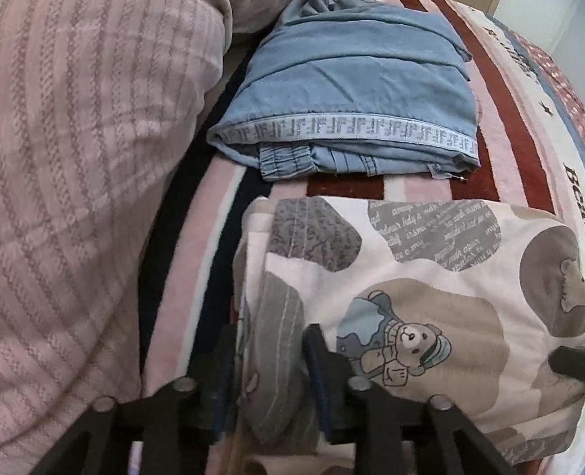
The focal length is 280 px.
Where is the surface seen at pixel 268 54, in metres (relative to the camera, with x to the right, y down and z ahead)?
(-0.022, -0.205, 0.257)

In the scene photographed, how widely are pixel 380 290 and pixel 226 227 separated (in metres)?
0.149

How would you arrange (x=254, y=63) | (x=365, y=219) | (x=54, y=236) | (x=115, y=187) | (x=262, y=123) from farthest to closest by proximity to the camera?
1. (x=254, y=63)
2. (x=262, y=123)
3. (x=365, y=219)
4. (x=115, y=187)
5. (x=54, y=236)

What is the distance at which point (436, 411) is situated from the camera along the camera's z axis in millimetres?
61

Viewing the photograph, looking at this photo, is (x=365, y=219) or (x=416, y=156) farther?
(x=416, y=156)

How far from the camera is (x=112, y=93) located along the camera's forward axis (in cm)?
8.8

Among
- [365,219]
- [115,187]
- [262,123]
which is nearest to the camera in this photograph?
[115,187]

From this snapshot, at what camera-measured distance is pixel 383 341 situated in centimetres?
13.0

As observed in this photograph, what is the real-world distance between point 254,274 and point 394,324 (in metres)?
0.079

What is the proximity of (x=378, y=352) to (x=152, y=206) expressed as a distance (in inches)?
6.57

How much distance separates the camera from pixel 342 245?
150 mm

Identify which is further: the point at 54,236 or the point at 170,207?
the point at 170,207

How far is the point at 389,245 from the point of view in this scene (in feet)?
0.543

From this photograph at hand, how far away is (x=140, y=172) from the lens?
0.422 feet

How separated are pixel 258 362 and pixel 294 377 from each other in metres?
0.016

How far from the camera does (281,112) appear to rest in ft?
0.760

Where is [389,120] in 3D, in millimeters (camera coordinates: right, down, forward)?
(91, -109, 229)

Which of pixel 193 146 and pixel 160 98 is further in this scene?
pixel 193 146

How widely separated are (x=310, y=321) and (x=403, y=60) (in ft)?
0.878

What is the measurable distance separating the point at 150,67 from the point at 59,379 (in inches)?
6.28

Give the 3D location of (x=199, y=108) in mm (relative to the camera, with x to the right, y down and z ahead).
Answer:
(-68, -99, 184)

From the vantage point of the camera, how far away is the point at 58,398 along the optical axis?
0.263ft
